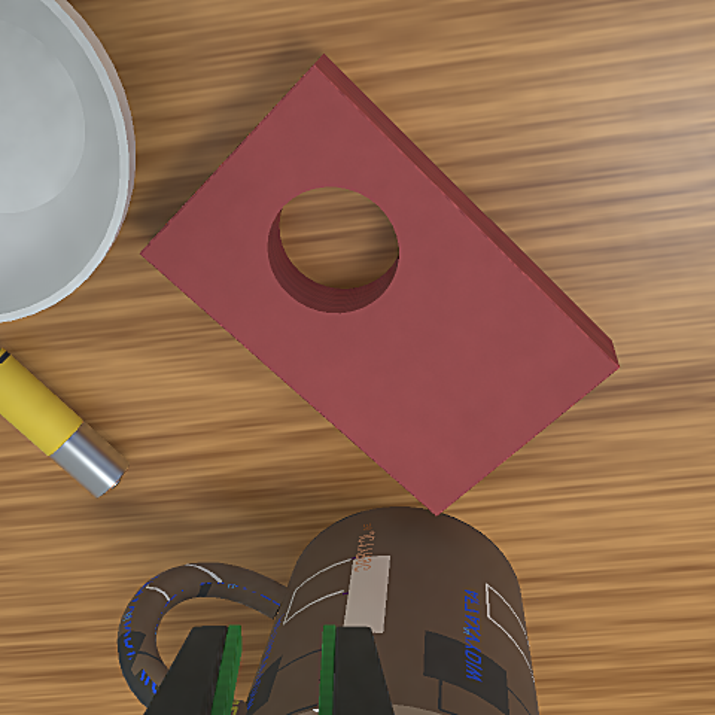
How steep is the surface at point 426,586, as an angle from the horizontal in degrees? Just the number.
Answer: 87
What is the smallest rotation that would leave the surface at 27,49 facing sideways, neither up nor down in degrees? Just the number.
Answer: 90
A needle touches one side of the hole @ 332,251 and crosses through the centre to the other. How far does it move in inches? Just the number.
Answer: 1.3
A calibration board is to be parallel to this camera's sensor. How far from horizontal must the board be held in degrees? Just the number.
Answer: 25
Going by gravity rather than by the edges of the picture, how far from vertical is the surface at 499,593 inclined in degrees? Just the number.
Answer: 3
